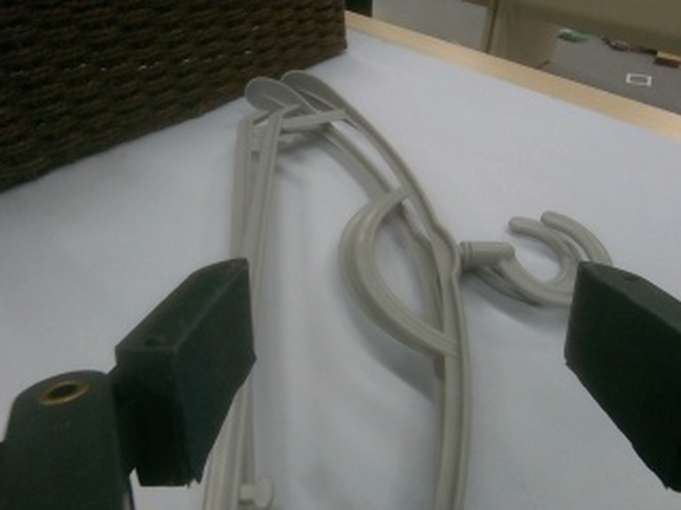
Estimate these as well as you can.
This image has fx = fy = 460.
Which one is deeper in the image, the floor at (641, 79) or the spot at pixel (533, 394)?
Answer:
the floor at (641, 79)
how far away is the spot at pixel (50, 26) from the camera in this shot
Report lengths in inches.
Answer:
about 11.3 in
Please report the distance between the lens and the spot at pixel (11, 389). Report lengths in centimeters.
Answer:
about 20.7 cm
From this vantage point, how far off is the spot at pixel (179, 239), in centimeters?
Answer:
about 27.5 cm
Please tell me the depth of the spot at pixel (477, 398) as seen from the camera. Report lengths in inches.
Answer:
about 7.6 in
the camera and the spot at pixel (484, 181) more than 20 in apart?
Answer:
no
